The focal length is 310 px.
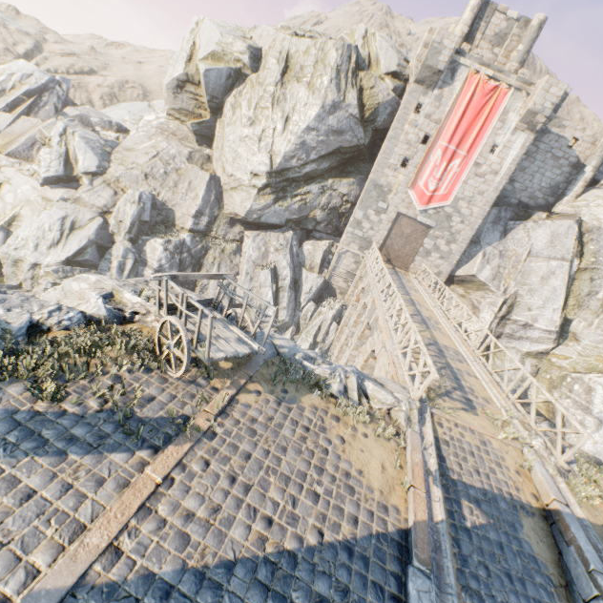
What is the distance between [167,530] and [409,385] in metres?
6.66

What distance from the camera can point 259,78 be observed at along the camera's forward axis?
79.1 ft

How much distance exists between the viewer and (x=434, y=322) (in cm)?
1574

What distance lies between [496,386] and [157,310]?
38.6 ft

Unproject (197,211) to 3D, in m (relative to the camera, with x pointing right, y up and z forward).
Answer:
(-8.26, 7.18, 24.33)

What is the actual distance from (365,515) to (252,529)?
196 centimetres

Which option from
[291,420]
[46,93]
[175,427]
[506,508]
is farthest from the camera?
[46,93]

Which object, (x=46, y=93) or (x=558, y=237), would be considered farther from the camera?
(x=46, y=93)

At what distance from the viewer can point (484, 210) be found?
2272 centimetres

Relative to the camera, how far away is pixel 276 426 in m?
5.99

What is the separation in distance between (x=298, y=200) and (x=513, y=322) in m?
19.0

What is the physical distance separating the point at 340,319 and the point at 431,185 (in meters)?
12.2

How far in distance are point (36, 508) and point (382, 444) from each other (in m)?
5.79

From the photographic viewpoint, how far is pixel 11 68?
87.2ft

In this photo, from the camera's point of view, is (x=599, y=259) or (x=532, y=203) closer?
(x=599, y=259)

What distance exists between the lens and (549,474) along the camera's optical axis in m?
7.74

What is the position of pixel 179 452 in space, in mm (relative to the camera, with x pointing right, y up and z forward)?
(-1888, -2346, 4733)

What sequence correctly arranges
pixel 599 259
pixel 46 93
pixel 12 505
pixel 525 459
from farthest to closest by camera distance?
pixel 46 93 → pixel 599 259 → pixel 525 459 → pixel 12 505

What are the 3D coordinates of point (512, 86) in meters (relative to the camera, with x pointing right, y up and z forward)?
(13.75, 14.00, 19.88)

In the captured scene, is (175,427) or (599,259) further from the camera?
(599,259)

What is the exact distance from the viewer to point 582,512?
7024 millimetres

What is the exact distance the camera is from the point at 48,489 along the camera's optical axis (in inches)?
148

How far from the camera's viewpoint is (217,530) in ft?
13.3
